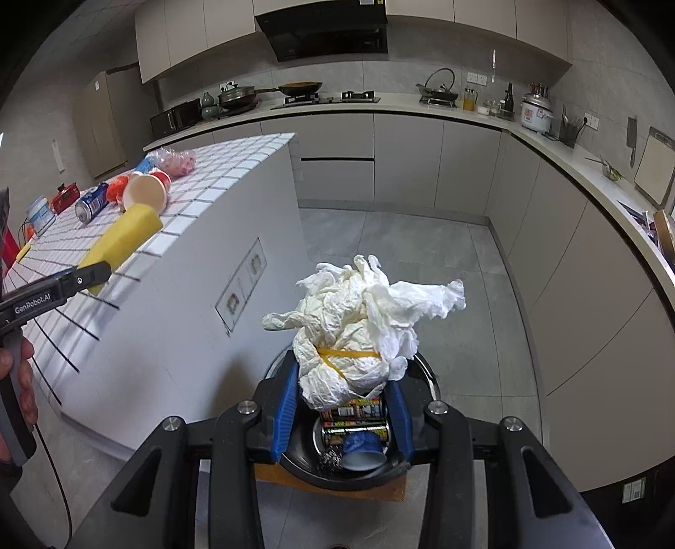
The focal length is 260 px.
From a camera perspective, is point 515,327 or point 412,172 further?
point 412,172

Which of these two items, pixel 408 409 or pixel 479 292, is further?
pixel 479 292

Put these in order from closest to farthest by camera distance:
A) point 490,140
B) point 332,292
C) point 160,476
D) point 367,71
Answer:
point 160,476
point 332,292
point 490,140
point 367,71

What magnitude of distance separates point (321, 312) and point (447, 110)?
1708 millimetres

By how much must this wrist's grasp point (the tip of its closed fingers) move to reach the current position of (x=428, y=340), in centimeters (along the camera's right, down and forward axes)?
(39.6, 18.3, 98.0)

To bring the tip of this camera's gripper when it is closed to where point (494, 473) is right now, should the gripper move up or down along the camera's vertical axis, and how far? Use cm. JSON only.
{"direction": "down", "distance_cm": 1.9}

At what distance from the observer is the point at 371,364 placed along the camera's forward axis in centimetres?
9.8

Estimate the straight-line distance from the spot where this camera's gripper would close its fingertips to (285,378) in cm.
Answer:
4.1

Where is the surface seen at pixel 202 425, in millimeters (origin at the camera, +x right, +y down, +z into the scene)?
(-46, 45, 70)

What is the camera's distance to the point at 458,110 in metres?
1.300

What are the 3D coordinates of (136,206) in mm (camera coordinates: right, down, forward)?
(-201, -84, 187)

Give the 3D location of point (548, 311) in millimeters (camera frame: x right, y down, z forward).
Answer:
(902, 87, 856)

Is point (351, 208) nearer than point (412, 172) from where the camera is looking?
No

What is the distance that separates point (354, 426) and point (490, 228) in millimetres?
1724

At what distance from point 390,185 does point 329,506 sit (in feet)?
5.933

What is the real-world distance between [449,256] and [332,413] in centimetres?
130.5

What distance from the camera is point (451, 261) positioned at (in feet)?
4.764

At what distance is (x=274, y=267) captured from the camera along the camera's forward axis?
602mm

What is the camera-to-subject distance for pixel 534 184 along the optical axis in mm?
937

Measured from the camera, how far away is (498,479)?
0.050m

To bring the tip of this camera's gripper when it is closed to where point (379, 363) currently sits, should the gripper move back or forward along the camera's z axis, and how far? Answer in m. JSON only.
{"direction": "back", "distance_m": 0.031}

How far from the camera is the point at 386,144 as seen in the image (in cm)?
143.6

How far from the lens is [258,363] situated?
1.822 feet

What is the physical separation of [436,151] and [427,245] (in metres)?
0.619

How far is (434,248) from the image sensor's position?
5.025 feet

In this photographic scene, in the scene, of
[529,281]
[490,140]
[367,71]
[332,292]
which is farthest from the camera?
[367,71]

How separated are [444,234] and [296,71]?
1.761 metres
